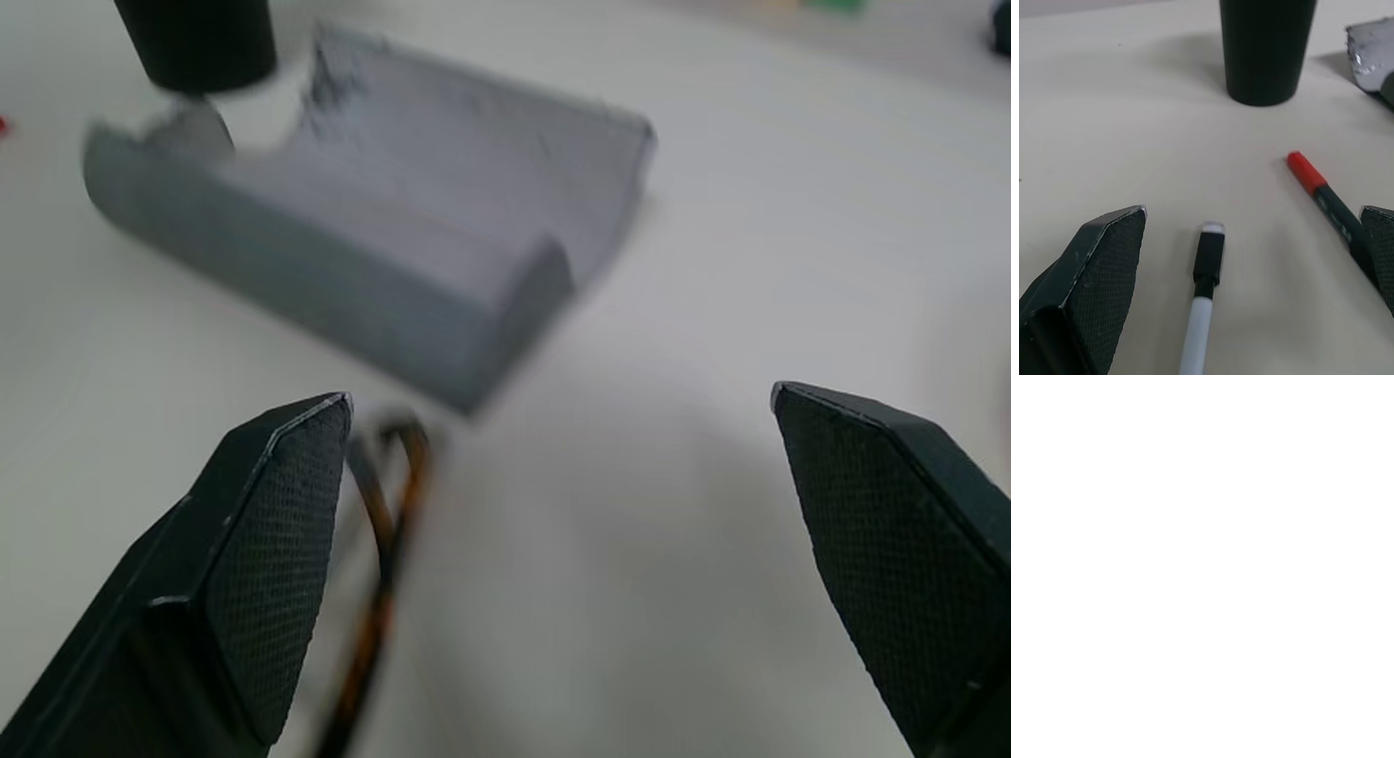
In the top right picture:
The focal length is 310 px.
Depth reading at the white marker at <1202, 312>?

Its depth is about 12.8 centimetres.

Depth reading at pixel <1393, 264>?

Its depth is about 8.0 centimetres.

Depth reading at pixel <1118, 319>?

Its depth is about 7.8 centimetres.

